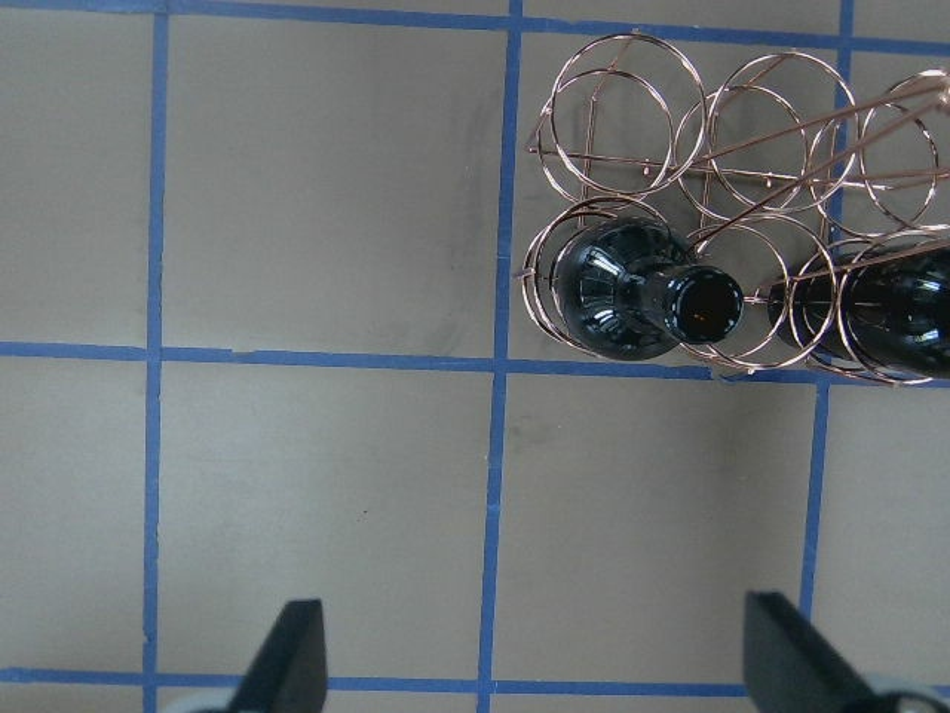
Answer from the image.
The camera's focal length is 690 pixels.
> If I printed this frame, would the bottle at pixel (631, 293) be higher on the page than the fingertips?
Yes.
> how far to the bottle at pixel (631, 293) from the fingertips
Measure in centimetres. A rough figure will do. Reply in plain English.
Approximately 18 cm.
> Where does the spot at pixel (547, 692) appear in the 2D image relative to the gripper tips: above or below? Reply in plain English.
In the 2D image, the spot at pixel (547, 692) is below the gripper tips.
